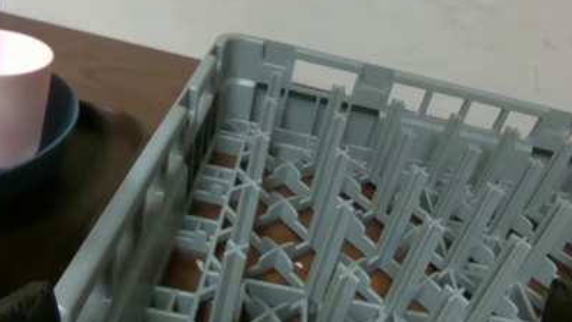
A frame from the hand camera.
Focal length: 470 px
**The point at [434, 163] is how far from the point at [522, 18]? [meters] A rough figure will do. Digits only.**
0.26

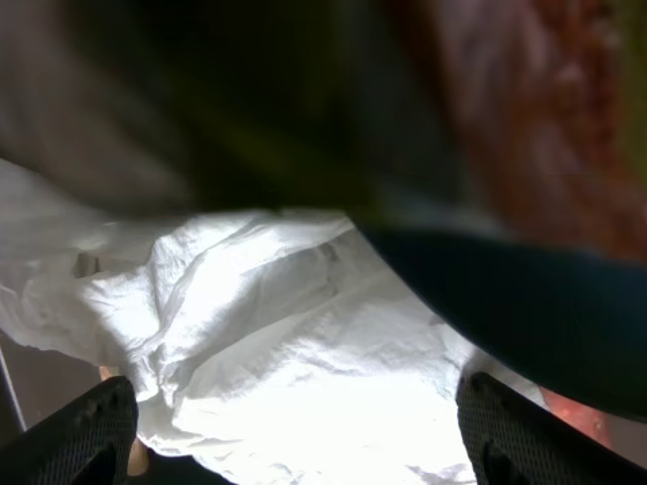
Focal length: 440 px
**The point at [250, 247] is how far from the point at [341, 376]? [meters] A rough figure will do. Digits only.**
0.03

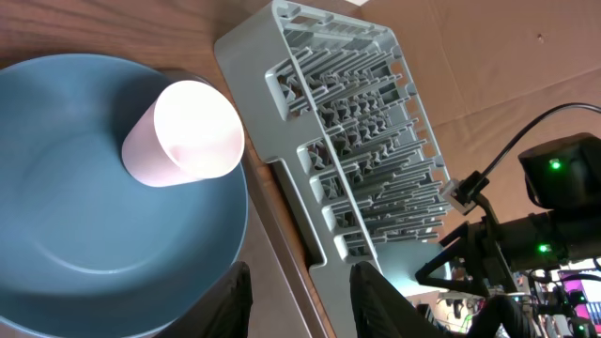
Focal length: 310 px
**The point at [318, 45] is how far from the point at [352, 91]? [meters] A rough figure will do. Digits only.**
0.13

